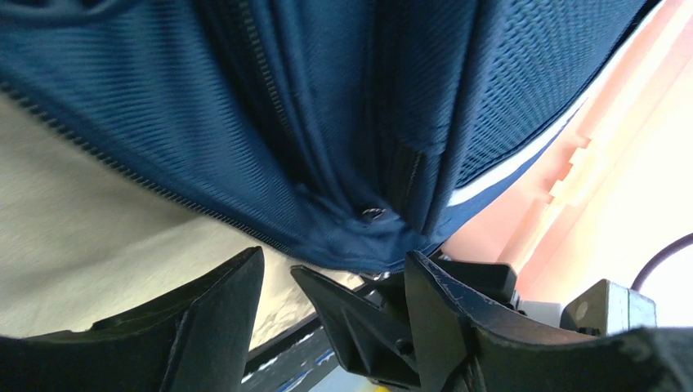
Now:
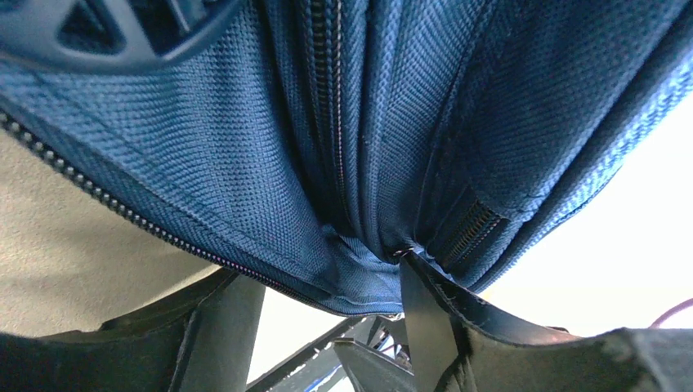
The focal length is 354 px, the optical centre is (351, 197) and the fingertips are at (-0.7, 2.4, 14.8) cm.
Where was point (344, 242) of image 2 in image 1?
[319, 201]
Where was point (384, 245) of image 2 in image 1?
[353, 204]
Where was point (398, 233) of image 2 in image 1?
[361, 190]
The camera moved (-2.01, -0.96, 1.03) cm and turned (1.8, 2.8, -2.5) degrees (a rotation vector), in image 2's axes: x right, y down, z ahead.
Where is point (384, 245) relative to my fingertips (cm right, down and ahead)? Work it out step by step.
In image 1: (353, 204)
Lens distortion: small
Corrected for the turn = (353, 204) rotated by (-1.8, -2.8, 2.5) degrees = (335, 215)
Shift in x = 335 - 384 = -49 px
Pixels from centre = 335 - 351 = -16 px
Depth = (focal length × move right - pixels from centre × move ahead) / shift = (354 × (-2.01) - (-16) × 1.03) / (-49) = (-711.54 - (-16.48)) / (-49) = -695.06 / (-49) = 14.2 cm
Right of the camera = (x - centre x) × depth / focal length = (384 - 351) × 14.2 / 354 = 1.3 cm
Down from the camera = (y - centre y) × depth / focal length = (245 - 197) × 14.2 / 354 = 1.9 cm
Offset = (right, down, depth) - fingertips = (1.3, 1.9, 14.2) - (-0.7, 2.4, 14.8) = (2.0, -0.5, -0.6) cm
Between the fingers? maybe
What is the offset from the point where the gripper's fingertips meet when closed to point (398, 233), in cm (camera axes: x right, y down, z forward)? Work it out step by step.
In image 1: (361, 190)
Lens distortion: small
Corrected for the turn = (361, 190) rotated by (-1.8, -2.8, 2.5) degrees = (344, 201)
Shift in x = 344 - 398 = -54 px
Pixels from centre = 344 - 351 = -7 px
Depth = (focal length × move right - pixels from centre × move ahead) / shift = (354 × (-2.01) - (-7) × 1.03) / (-54) = (-711.54 - (-7.21)) / (-54) = -704.33 / (-54) = 13.0 cm
Right of the camera = (x - centre x) × depth / focal length = (398 - 351) × 13.0 / 354 = 1.7 cm
Down from the camera = (y - centre y) × depth / focal length = (233 - 197) × 13.0 / 354 = 1.3 cm
Offset = (right, down, depth) - fingertips = (1.7, 1.3, 13.0) - (-0.7, 2.4, 14.8) = (2.4, -1.1, -1.8) cm
Between the fingers? no
